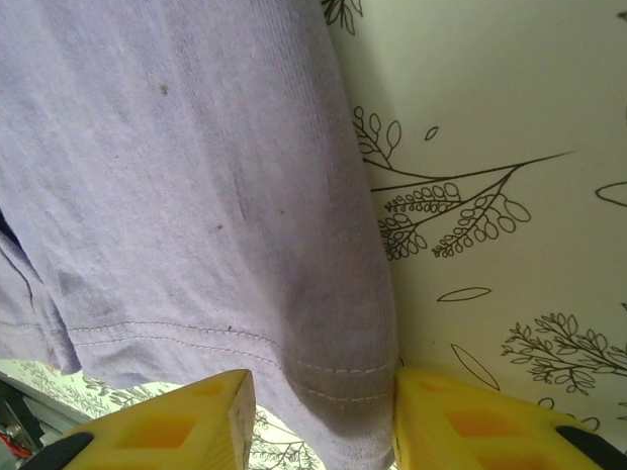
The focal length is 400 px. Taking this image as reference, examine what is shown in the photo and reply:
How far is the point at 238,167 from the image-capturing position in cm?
8.4

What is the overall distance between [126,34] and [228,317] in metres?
0.076

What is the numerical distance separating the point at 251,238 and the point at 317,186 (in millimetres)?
24

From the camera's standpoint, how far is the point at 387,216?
0.262 feet

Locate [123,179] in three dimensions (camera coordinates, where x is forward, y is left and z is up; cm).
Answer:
(11.0, 5.3, 1.6)

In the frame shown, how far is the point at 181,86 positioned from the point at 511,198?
6.8cm

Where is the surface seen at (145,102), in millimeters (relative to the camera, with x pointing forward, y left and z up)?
(93, 40, 31)

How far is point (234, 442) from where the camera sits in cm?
7.4

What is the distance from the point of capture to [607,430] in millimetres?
76

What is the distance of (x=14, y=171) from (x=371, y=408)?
139 mm

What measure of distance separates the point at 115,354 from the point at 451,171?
14.5cm

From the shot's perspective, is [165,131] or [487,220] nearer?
[487,220]

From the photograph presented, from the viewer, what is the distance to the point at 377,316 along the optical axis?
0.083 m

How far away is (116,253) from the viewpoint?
128mm

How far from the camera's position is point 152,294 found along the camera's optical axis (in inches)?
5.04

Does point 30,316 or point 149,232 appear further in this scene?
point 30,316

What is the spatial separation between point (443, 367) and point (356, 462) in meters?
0.033

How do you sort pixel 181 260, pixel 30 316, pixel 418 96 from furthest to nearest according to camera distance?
1. pixel 30 316
2. pixel 181 260
3. pixel 418 96

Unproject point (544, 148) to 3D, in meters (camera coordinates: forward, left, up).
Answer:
(0.061, -0.036, 0.014)

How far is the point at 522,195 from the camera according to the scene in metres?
0.065

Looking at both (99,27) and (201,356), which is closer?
(99,27)

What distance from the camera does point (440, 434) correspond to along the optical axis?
62 millimetres

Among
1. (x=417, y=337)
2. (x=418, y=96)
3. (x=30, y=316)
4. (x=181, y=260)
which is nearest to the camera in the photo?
(x=418, y=96)
